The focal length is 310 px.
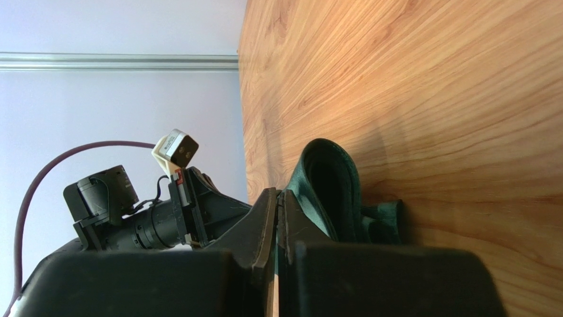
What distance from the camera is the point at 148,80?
741mm

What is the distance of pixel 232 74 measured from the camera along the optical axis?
30.68 inches

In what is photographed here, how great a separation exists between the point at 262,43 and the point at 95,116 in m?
0.50

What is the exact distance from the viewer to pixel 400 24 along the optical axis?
132mm

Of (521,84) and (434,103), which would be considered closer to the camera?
(521,84)

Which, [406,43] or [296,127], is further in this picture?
[296,127]

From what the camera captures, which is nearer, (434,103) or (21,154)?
(434,103)

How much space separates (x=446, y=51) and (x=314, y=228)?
3.02 inches

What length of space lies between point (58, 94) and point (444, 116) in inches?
32.96

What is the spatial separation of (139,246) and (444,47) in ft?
1.21

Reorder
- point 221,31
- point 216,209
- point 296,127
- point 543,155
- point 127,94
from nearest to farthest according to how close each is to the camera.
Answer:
1. point 543,155
2. point 296,127
3. point 216,209
4. point 221,31
5. point 127,94

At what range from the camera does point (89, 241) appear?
35.4 centimetres

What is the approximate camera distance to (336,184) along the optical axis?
153 mm

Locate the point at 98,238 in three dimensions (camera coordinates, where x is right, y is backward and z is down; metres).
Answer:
(-0.219, -0.359, 0.096)

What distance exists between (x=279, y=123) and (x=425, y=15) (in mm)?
254

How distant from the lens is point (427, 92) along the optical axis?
0.385 ft

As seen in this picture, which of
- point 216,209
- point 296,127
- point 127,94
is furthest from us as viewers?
point 127,94

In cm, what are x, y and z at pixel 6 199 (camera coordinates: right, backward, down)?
(-61.3, -66.6, 9.2)

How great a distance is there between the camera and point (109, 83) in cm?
72.2

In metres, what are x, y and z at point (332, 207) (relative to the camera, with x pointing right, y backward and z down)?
(0.025, -0.151, 0.024)

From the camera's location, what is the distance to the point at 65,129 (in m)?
0.70

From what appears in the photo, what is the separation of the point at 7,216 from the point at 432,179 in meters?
0.87

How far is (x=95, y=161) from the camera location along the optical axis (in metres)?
0.70
